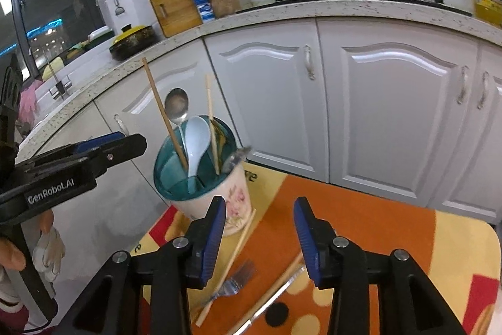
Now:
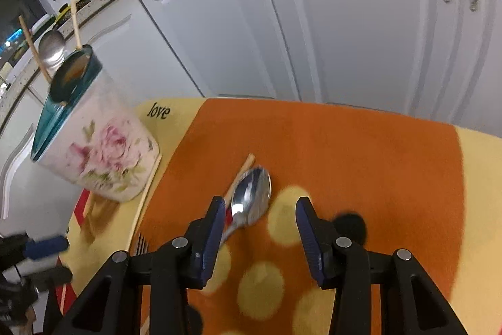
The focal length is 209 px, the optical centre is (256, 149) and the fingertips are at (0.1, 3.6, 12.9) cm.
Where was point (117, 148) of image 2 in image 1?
[239, 203]
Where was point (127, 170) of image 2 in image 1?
[238, 217]
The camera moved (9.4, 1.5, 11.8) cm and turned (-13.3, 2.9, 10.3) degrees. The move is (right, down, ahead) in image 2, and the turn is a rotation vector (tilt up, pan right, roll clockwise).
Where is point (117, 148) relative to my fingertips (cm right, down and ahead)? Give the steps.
Same point in image 1: (239, 203)
Lens distortion: too large to triangulate
Depth: about 15.4 cm
Right of the camera: about -12.2 cm
Down from the camera: about -0.1 cm
From the fingertips = (right, down, depth) - fingertips = (-12.2, -0.1, 15.4) - (0.1, 3.6, 12.9) = (-12.3, -3.7, 2.5) cm
Between the fingers? no
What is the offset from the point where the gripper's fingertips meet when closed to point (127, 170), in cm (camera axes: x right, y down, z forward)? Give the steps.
Same point in image 1: (238, 217)
Lens distortion: too large to triangulate
Depth: about 17.0 cm
Right of the camera: about -12.2 cm
Down from the camera: about 1.9 cm
From the fingertips = (right, down, depth) - fingertips = (-12.2, 1.9, 17.0) - (0.1, 3.6, 12.9) = (-12.3, -1.7, 4.1) cm
Between the fingers? no
